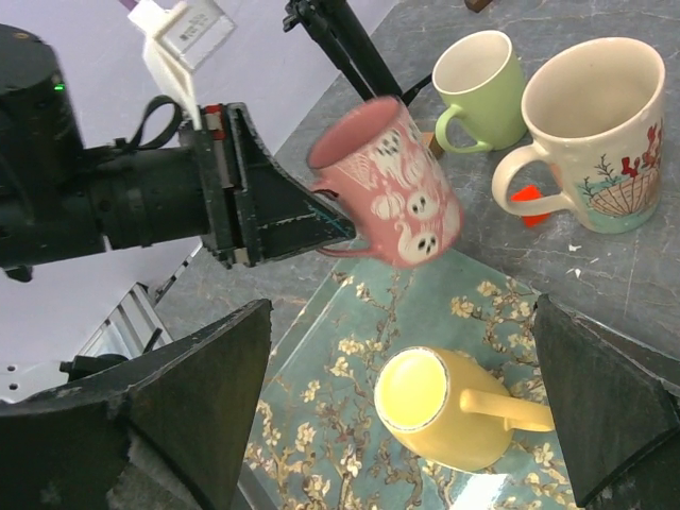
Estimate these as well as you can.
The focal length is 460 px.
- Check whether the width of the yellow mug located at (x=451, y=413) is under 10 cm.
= yes
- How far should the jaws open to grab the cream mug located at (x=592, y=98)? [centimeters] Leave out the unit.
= 9.7
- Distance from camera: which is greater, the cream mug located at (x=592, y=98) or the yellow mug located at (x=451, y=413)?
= cream mug
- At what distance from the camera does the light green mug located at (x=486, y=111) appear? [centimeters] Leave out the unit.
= 44.5
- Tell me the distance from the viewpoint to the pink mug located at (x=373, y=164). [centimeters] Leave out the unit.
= 31.8
